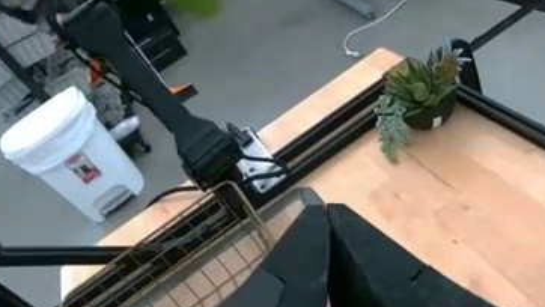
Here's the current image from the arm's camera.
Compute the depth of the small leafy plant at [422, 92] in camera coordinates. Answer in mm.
664 millimeters or so.
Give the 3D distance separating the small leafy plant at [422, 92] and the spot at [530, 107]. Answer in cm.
It comes to 134.1 centimeters.
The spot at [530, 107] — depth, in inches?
The camera is 69.8 inches from the spot at [530, 107].
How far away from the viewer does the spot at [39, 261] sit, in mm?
The spot at [39, 261] sits about 674 millimeters away.
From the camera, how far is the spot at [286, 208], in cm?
That's 74.7 centimeters.
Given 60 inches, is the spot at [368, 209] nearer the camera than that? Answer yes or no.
yes
